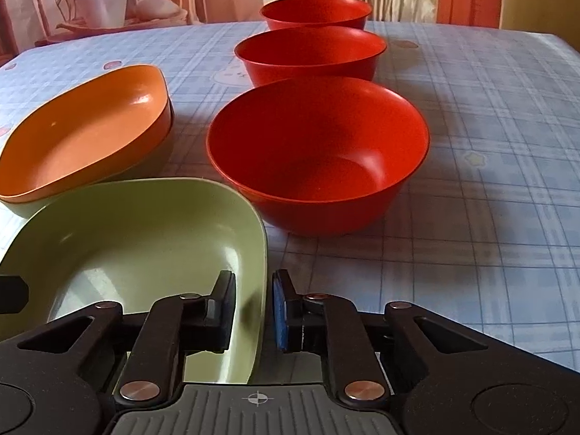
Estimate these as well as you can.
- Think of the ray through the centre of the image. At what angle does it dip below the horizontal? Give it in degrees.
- 48°.
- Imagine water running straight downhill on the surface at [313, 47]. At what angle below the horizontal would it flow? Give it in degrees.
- 58°.
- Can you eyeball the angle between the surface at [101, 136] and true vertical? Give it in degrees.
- 83°.
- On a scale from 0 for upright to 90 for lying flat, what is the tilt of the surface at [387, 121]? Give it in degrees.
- 27°.
